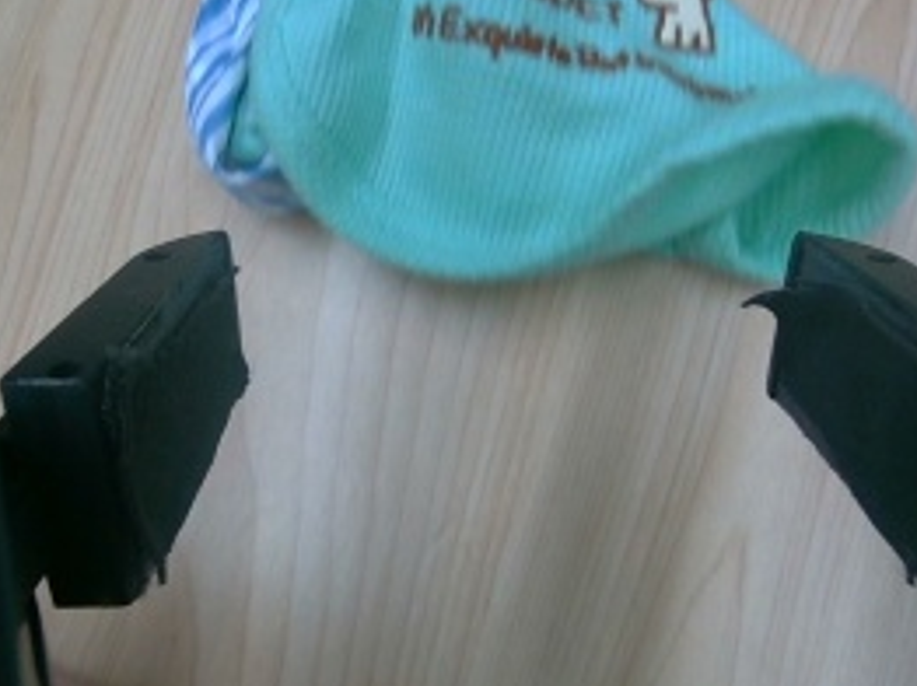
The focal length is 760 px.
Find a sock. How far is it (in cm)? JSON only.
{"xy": [526, 106], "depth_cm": 17.2}
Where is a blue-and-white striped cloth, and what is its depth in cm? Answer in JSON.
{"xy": [253, 187], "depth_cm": 19.3}
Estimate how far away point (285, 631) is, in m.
0.187
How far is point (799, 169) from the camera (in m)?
0.172
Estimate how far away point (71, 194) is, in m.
0.226
